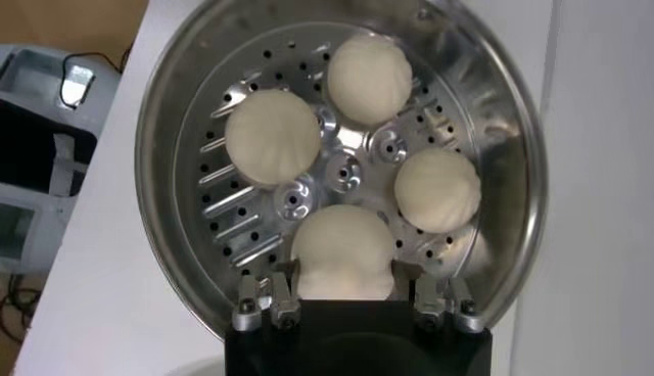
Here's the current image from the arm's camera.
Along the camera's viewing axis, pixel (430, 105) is 32.1 centimeters out.
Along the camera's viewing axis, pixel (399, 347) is 12.8 centimeters out.
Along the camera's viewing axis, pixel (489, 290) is 24.3 centimeters out.
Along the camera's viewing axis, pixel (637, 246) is 44.1 centimeters out.
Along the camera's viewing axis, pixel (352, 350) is 12.7 centimeters out.
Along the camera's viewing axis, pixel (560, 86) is 52.1 centimeters out.
